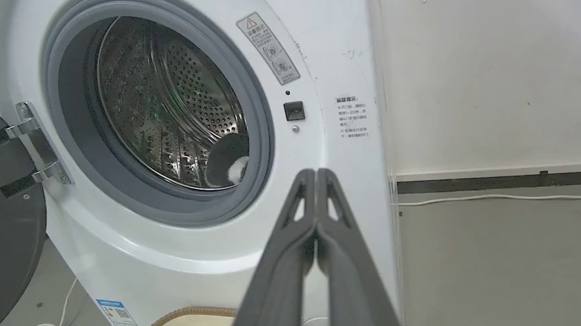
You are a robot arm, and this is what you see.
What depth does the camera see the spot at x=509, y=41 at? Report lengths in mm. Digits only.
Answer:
708
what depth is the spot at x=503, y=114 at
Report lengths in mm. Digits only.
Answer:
783
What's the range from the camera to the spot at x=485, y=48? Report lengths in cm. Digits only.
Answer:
72.8
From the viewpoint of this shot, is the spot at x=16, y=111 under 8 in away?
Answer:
no
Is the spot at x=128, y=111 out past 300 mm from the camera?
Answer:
yes
